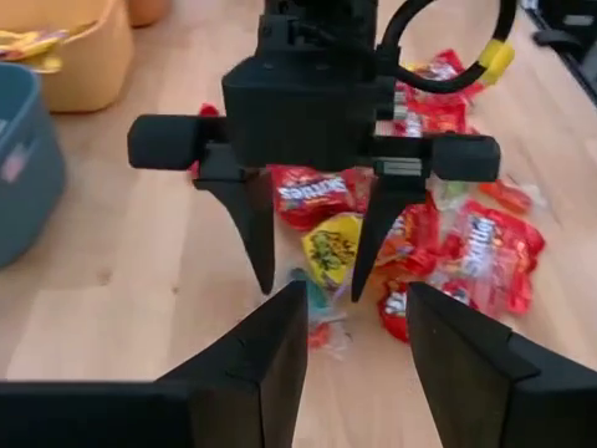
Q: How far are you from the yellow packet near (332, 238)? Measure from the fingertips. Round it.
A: Approximately 0.17m.
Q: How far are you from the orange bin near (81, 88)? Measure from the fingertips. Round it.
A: Approximately 0.37m.
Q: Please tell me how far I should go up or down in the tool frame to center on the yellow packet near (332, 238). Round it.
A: 0.05m down.
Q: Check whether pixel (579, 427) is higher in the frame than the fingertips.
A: No.
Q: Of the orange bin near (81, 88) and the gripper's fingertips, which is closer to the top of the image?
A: The orange bin near (81, 88).
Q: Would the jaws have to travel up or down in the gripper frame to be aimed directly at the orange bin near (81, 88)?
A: Up.
